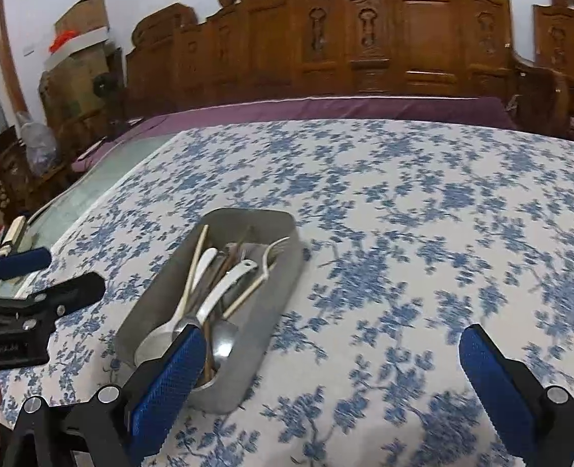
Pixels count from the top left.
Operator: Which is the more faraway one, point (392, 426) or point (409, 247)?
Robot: Point (409, 247) is more distant.
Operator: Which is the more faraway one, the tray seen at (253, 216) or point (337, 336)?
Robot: The tray seen at (253, 216) is more distant.
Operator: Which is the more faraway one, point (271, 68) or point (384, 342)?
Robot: Point (271, 68) is more distant.
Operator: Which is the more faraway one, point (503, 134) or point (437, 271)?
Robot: Point (503, 134) is more distant.
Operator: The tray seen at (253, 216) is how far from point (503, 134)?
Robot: It comes to 530 mm.
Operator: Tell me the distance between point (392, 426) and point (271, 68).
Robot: The distance is about 1424 mm.
